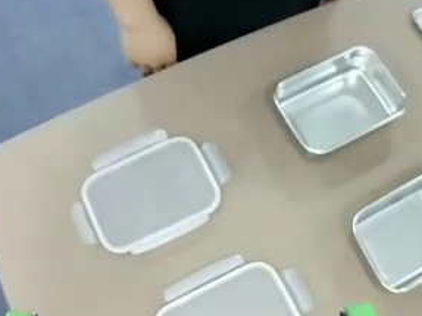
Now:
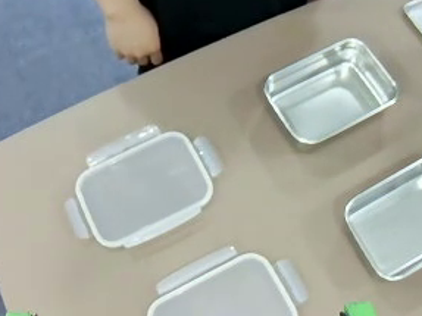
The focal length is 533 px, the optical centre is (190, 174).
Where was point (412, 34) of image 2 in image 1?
[420, 42]
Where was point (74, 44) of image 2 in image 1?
[72, 33]
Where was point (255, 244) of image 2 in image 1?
[261, 253]
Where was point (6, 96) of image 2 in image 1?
[3, 84]
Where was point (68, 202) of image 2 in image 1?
[74, 206]
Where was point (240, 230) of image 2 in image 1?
[247, 238]
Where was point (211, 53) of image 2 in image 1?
[219, 57]
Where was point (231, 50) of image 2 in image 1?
[240, 54]
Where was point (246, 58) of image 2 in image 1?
[255, 62]
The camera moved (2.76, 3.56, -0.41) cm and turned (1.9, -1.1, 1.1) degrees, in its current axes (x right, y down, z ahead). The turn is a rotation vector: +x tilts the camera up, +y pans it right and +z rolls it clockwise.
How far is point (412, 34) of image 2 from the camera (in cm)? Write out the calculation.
In image 1: (420, 42)
Lens distortion: too large to triangulate
Depth by eye ~ 85.5 cm
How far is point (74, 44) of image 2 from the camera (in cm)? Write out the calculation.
In image 1: (72, 33)
Lens distortion: too large to triangulate
Depth by eye ~ 196.5 cm
